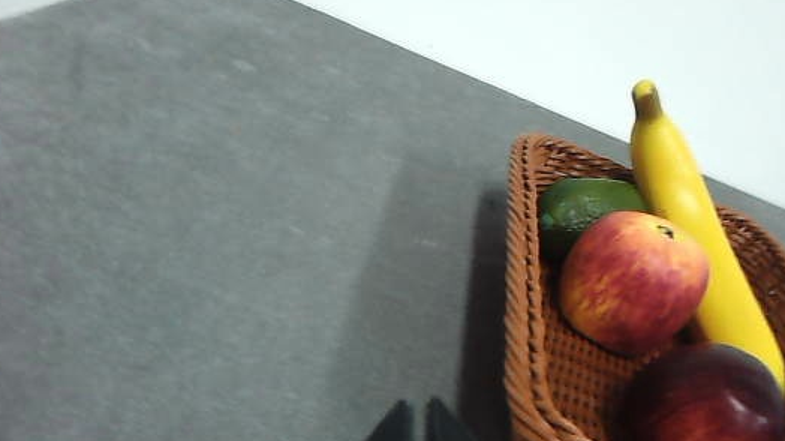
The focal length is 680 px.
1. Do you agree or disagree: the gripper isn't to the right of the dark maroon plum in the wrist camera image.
Agree.
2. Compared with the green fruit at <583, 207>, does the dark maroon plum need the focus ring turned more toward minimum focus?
Yes.
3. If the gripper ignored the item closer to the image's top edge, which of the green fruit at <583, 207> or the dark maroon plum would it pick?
The dark maroon plum.
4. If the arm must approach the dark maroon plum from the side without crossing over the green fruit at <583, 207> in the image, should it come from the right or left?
Right.
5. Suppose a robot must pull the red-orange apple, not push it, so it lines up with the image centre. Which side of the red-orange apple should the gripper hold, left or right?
Left.
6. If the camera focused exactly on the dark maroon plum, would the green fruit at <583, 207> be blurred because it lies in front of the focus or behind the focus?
Behind the focus.
